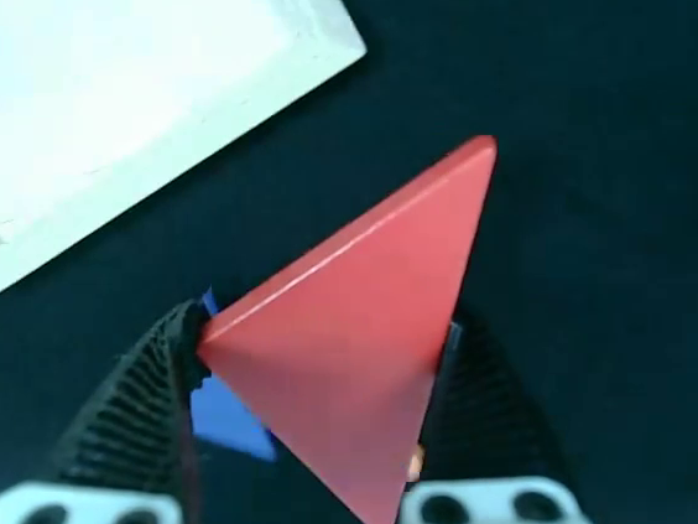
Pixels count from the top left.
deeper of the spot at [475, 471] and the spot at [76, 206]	spot at [76, 206]
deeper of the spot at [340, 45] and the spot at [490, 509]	spot at [340, 45]
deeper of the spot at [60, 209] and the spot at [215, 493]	spot at [215, 493]
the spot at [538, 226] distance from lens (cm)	16
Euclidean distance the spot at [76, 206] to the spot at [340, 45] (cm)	8
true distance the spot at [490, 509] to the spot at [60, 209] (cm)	13
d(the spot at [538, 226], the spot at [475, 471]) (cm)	10
